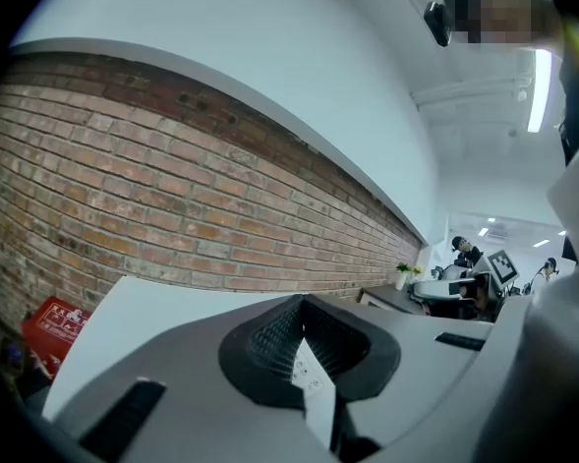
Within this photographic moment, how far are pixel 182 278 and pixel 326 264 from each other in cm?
67.1

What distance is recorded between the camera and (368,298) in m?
1.011

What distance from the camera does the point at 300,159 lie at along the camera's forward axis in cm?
59.0

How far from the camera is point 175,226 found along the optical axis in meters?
0.416

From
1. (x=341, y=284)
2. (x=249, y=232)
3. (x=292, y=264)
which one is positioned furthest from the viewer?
(x=341, y=284)

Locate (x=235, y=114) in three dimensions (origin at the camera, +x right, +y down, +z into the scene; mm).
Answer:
(-198, -409, 425)

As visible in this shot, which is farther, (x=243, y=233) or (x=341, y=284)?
(x=341, y=284)

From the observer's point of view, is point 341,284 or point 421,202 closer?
point 341,284

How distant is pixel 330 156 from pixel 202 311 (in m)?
0.747

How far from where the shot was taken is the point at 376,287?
1.160 meters

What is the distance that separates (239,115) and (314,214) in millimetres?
513

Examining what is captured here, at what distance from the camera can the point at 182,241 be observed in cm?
43.4

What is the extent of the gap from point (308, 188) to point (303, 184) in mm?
31

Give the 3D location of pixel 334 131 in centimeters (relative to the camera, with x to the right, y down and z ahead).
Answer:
(17.1, -38.9, 48.7)

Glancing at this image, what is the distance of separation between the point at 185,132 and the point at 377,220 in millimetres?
1204

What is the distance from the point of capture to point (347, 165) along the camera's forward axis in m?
0.613

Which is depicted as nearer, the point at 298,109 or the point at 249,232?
the point at 298,109

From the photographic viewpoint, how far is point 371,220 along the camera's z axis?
0.946 metres

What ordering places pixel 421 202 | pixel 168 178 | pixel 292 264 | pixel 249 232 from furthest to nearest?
pixel 421 202 > pixel 292 264 > pixel 249 232 > pixel 168 178

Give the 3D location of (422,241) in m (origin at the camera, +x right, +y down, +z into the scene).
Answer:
(2.022, 0.176, 1.783)

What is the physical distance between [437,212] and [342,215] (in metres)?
2.565

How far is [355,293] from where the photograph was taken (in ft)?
3.356

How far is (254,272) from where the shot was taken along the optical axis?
1.924ft
